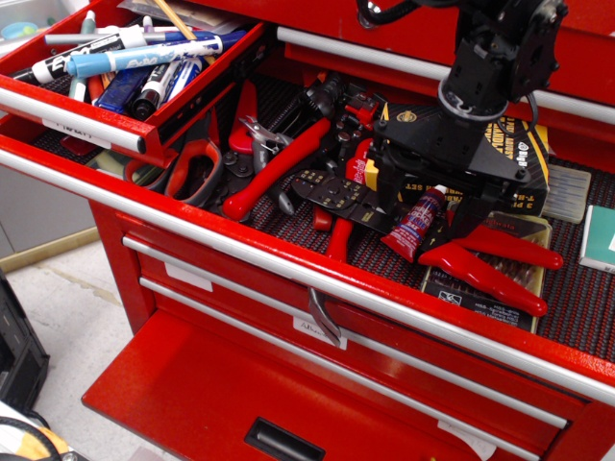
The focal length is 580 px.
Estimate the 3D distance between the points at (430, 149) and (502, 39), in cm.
7.8
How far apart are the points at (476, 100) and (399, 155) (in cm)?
7.2
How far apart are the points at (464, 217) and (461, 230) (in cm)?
1.4
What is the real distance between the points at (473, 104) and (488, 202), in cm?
7.3
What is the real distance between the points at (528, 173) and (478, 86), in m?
0.078
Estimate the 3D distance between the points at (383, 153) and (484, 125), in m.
0.074
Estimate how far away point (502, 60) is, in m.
0.298
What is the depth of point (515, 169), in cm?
36.5
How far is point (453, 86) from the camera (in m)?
0.331
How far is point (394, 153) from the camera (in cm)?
38.2
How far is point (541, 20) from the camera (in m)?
0.270
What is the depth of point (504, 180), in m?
0.361
